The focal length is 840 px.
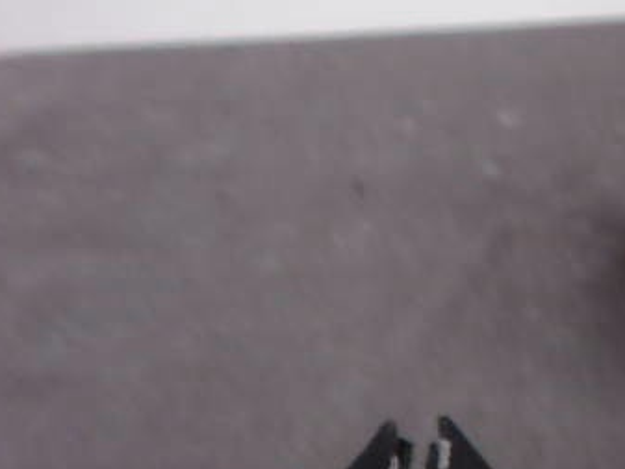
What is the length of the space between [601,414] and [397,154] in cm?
24.4

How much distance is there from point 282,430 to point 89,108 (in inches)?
15.05

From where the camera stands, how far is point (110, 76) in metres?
0.692

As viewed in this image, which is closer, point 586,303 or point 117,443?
point 117,443

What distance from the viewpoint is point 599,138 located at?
49.7 centimetres

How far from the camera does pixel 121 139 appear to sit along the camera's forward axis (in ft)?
1.891

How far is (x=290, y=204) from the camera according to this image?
47.2cm

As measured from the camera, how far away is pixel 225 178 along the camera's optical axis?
510 mm

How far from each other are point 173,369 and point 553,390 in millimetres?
157

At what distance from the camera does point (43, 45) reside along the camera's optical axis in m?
0.752

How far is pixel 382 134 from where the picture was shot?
1.768 ft

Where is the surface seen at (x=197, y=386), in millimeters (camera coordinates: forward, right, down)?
(349, -46, 62)

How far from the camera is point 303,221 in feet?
1.487

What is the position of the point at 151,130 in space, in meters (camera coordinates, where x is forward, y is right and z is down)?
(0.584, -0.107, -0.069)

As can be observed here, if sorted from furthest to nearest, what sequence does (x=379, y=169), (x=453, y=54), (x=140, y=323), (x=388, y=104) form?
(x=453, y=54)
(x=388, y=104)
(x=379, y=169)
(x=140, y=323)

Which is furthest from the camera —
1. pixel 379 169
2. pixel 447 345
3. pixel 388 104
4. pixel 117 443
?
pixel 388 104

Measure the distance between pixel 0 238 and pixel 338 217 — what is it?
181 mm

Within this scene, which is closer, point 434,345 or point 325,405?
point 325,405

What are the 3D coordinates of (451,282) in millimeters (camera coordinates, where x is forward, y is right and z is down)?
(388, 65, 23)

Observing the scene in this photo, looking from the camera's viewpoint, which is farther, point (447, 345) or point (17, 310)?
point (17, 310)

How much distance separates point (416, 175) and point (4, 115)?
32.3cm

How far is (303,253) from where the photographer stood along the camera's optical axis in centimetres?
42.7

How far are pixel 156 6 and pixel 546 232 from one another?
0.436m
